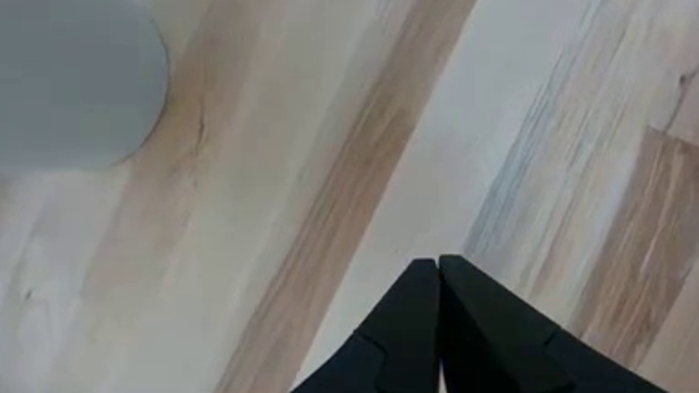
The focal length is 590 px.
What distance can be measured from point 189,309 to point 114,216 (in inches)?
2.61

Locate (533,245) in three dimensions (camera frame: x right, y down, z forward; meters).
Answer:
(0.080, 0.021, 0.254)

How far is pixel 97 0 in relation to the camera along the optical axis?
261 mm

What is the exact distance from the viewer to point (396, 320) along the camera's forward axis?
7.7cm

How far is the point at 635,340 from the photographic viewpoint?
0.240m

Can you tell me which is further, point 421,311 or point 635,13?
point 635,13

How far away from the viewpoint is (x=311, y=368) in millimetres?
284

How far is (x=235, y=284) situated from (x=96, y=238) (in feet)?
0.283

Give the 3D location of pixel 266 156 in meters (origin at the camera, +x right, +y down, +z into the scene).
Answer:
(-0.041, -0.020, 0.295)

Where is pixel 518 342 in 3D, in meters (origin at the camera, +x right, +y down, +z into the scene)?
(0.020, 0.017, 0.070)

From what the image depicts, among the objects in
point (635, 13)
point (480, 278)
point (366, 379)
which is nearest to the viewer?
point (366, 379)

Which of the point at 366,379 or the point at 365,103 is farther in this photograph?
the point at 365,103

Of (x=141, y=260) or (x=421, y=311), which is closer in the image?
(x=421, y=311)

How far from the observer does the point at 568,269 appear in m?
0.249

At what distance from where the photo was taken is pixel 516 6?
25.9 centimetres

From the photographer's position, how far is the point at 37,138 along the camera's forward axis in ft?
0.806

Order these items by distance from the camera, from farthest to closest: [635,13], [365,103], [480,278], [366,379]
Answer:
[365,103] → [635,13] → [480,278] → [366,379]

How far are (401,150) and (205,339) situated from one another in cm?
13.6

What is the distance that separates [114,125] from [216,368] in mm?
129

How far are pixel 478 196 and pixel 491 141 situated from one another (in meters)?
0.025

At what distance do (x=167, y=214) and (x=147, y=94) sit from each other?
62mm

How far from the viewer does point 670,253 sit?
0.778ft

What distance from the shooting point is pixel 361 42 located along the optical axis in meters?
0.282
